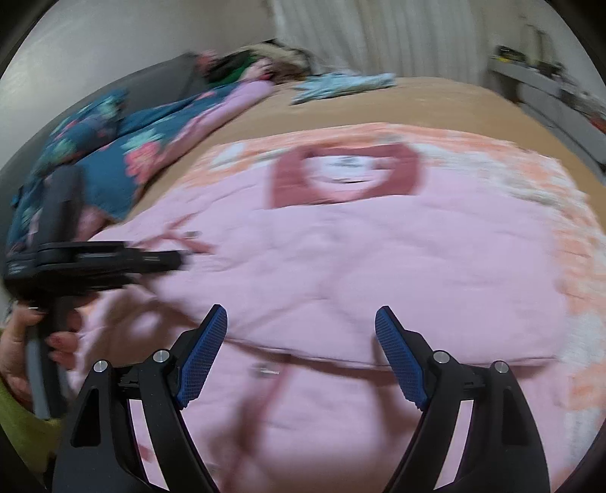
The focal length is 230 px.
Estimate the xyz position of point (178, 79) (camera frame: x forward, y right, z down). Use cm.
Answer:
(127.3, -97.3, -133.5)

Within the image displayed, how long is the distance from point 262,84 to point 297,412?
148.2cm

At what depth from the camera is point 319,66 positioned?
189.1cm

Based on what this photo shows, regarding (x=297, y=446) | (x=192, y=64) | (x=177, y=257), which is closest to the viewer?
(x=297, y=446)

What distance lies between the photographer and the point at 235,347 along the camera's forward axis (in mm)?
179

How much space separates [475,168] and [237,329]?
42.2cm

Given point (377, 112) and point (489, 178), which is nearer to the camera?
point (489, 178)

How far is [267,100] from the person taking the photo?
41.76 inches

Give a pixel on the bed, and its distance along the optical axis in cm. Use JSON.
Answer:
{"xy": [434, 103], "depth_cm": 59.0}

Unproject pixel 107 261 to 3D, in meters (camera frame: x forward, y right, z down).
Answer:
(0.119, -0.134, 0.008)

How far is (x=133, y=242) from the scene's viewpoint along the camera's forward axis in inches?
12.03

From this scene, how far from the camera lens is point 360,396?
13.3 cm

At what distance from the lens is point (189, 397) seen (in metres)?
0.06

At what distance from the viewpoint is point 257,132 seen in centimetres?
65.8

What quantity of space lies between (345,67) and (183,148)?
6.925ft

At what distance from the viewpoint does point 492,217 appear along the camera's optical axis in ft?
0.66

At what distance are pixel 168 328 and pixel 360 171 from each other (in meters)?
0.32

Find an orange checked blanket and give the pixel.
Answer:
(550, 182)

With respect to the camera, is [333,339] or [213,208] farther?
[213,208]
